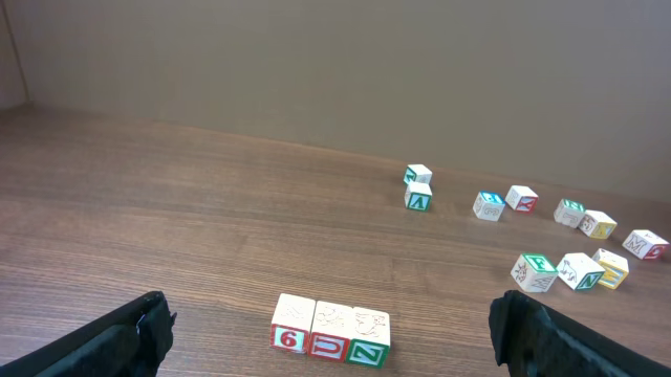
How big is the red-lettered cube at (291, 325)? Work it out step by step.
Physical size ~ 4.1 cm
Endpoints: (286, 350), (297, 297)
Size in pixels = sqrt((297 - 286)**2 + (350 - 297)**2) = 54 px
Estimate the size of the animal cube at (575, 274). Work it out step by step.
Physical size ~ 3.8 cm
Endpoints: (568, 284), (589, 258)
Size in pixels = sqrt((589 - 568)**2 + (284 - 258)**2) = 33 px
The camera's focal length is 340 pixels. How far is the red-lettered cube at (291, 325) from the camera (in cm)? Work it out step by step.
Distance = focal length * physical size / size in pixels = 340 * 4.1 / 54 = 25.8 cm
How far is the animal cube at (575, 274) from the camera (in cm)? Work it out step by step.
Distance = focal length * physical size / size in pixels = 340 * 3.8 / 33 = 39.2 cm
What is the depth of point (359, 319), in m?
0.266
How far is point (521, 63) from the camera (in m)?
0.540
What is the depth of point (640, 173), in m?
0.629
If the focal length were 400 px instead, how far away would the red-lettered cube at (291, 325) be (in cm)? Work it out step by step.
Distance = focal length * physical size / size in pixels = 400 * 4.1 / 54 = 30.4 cm
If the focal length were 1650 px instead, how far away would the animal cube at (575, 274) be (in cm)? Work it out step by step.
Distance = focal length * physical size / size in pixels = 1650 * 3.8 / 33 = 190.0 cm
